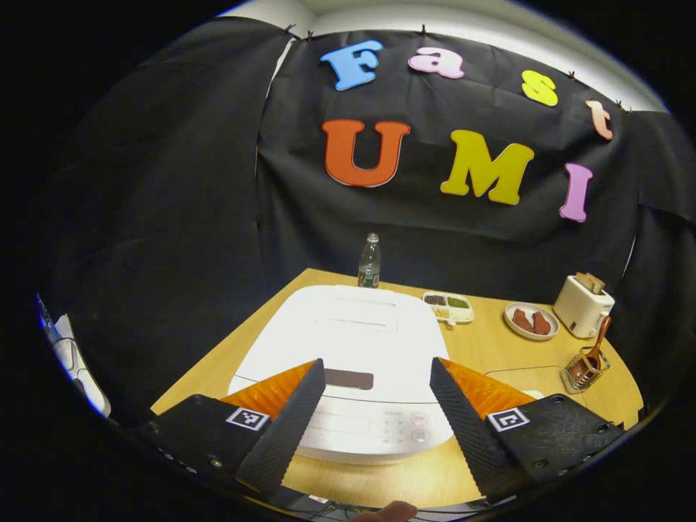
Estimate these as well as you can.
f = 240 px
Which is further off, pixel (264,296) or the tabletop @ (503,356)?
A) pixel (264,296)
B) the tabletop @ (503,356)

A) pixel (264,296)

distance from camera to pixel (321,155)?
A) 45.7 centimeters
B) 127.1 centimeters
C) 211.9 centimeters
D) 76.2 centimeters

D) 76.2 centimeters

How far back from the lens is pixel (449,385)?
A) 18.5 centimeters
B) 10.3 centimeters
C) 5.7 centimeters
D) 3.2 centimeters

B) 10.3 centimeters

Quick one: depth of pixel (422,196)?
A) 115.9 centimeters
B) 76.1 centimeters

B) 76.1 centimeters

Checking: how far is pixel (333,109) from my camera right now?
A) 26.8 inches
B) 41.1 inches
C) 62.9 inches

A) 26.8 inches

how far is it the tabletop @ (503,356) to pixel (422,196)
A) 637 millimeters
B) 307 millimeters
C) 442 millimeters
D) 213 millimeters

A) 637 millimeters

